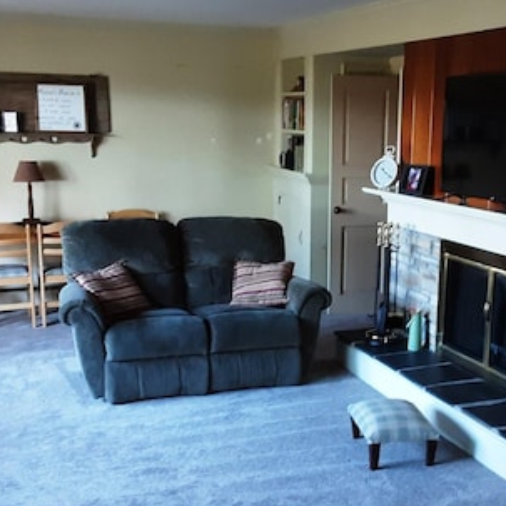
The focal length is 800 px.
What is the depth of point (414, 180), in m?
4.83
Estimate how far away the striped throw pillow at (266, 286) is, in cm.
510.5
